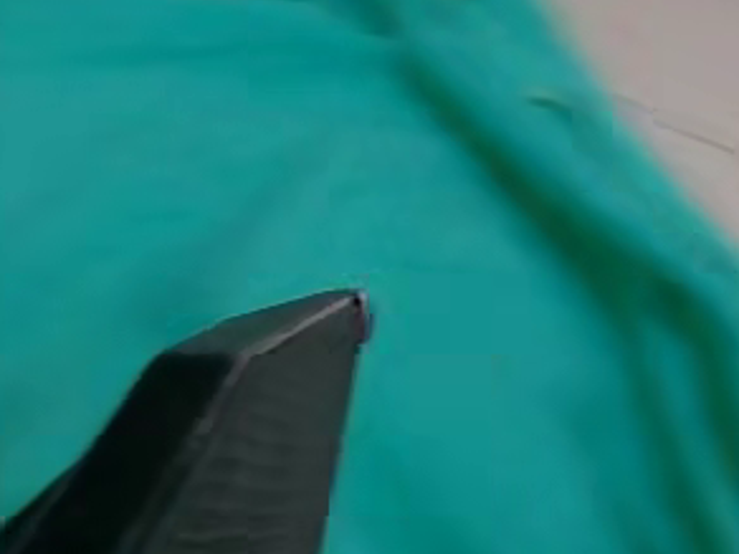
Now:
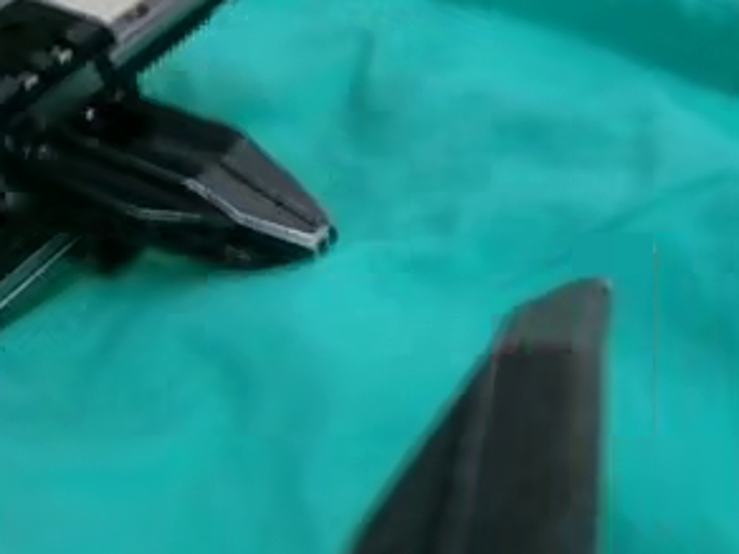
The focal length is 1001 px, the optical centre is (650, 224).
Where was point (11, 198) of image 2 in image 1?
out of view
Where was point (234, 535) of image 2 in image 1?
out of view
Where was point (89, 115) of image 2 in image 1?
out of view
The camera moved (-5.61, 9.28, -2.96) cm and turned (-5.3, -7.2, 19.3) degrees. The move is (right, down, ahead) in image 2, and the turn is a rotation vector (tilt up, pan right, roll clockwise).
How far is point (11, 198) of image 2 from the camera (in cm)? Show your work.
In image 1: out of view, so can't triangulate
Depth ≈ 24.2 cm
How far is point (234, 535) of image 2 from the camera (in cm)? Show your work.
In image 1: out of view, so can't triangulate
Depth ≈ 17.9 cm
